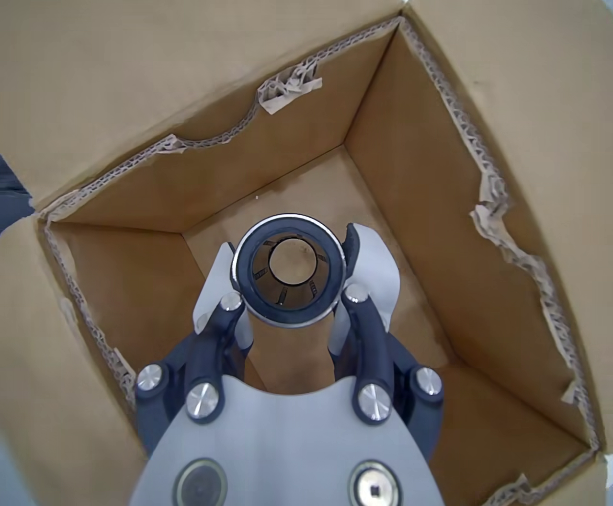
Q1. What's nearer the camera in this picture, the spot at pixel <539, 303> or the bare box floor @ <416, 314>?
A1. the spot at pixel <539, 303>

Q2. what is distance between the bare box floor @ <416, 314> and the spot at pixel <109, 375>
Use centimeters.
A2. 28.0 centimeters

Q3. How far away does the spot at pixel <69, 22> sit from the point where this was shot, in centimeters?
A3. 9.2 centimeters

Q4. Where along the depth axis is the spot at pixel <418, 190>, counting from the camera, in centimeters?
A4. 17.7 centimeters

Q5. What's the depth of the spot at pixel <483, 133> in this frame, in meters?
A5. 0.110 meters

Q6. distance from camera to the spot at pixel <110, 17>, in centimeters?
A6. 9.5 centimeters

